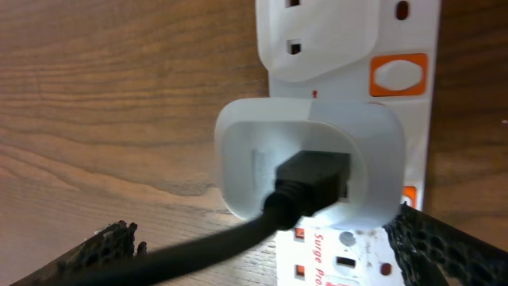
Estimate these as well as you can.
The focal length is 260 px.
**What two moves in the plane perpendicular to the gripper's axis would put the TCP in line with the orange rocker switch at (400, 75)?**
5.9 cm right; 5.3 cm up

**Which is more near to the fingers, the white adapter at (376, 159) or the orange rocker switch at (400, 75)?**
the white adapter

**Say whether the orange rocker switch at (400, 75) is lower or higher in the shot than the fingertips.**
higher

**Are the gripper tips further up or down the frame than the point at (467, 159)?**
down

